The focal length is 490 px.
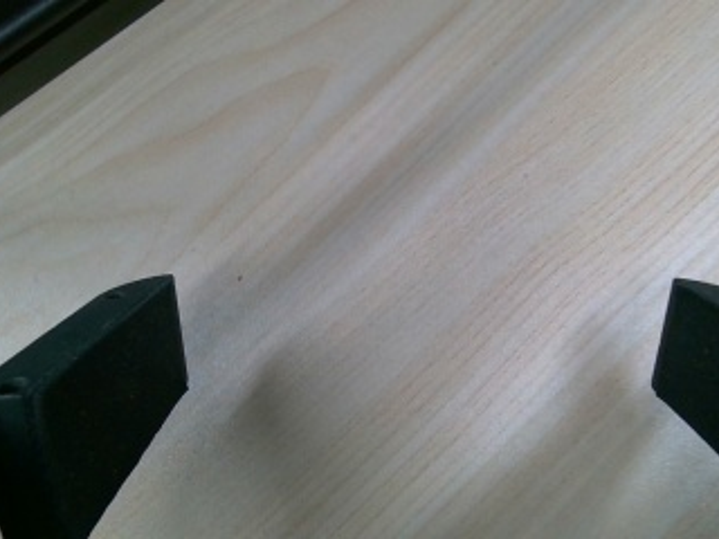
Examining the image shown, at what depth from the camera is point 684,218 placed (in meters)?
0.179

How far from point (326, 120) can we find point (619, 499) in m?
0.178

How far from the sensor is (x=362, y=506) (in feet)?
0.522

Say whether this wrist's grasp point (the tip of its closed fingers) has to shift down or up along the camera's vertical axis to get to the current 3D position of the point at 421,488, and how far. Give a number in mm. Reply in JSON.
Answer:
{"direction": "down", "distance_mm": 64}

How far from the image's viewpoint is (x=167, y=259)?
197mm

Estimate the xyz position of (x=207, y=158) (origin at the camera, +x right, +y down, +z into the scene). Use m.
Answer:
(-0.065, -0.048, 0.211)

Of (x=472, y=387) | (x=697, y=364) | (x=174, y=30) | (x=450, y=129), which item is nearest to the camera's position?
(x=697, y=364)

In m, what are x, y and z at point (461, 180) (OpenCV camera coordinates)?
(0.041, -0.036, 0.194)

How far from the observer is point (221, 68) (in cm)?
22.7

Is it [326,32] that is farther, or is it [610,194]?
[326,32]

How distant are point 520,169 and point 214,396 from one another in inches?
5.72

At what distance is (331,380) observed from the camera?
0.570ft

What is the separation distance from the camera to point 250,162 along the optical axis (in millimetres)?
208

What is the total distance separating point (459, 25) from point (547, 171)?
83 millimetres

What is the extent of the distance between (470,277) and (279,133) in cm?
10.2

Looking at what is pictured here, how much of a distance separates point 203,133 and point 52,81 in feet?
0.280

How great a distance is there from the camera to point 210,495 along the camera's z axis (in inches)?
6.52

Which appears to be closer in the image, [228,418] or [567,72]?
[228,418]

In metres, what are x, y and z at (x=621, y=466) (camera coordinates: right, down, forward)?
(0.085, 0.064, 0.154)

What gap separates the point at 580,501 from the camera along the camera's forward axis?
0.152m

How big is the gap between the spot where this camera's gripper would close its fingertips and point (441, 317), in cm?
6.7

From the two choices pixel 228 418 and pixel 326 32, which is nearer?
pixel 228 418

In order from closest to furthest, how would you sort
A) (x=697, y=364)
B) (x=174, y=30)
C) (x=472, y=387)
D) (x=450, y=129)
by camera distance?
1. (x=697, y=364)
2. (x=472, y=387)
3. (x=450, y=129)
4. (x=174, y=30)

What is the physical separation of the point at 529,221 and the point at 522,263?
1.8cm

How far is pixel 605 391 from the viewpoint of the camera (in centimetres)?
16.2

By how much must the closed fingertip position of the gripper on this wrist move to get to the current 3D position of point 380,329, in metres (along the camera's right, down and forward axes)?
(-0.005, 0.014, 0.065)

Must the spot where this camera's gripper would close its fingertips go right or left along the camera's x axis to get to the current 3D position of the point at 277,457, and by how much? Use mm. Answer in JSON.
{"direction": "left", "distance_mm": 41}
